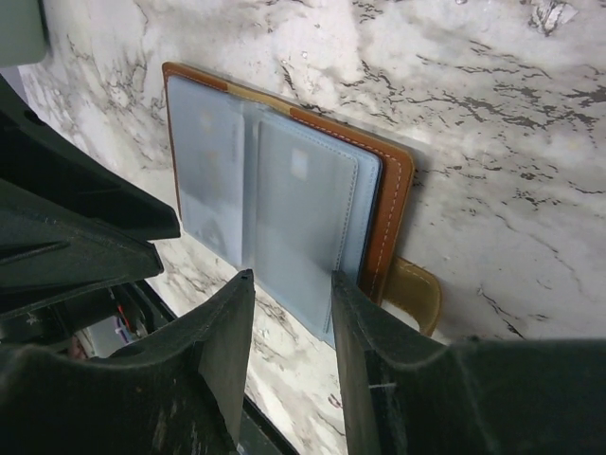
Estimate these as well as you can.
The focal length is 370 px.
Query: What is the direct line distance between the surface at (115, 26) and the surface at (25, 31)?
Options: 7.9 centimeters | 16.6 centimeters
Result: 16.6 centimeters
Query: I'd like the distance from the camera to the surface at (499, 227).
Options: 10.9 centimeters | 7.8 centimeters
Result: 10.9 centimeters
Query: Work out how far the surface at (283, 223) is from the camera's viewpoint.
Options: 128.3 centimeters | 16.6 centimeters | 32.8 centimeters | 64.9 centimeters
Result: 16.6 centimeters
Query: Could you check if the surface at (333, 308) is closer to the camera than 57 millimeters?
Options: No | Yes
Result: No
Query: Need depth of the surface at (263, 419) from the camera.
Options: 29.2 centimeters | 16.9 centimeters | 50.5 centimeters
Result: 29.2 centimeters
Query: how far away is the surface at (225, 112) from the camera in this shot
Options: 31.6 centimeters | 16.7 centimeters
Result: 16.7 centimeters
